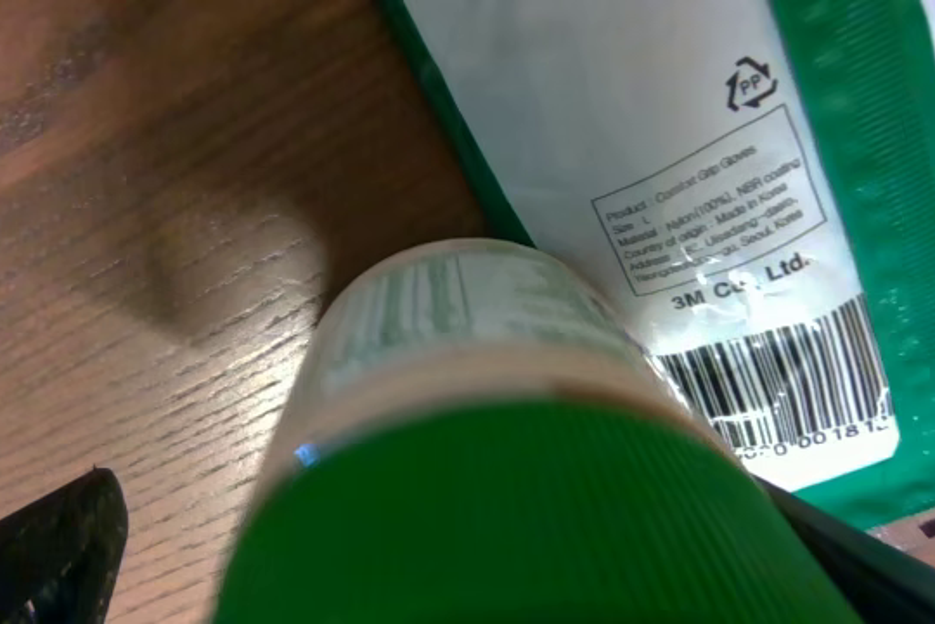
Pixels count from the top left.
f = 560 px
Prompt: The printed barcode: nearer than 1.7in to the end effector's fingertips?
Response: no

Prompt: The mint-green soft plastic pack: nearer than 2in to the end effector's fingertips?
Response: no

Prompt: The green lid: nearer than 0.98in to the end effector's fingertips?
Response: no

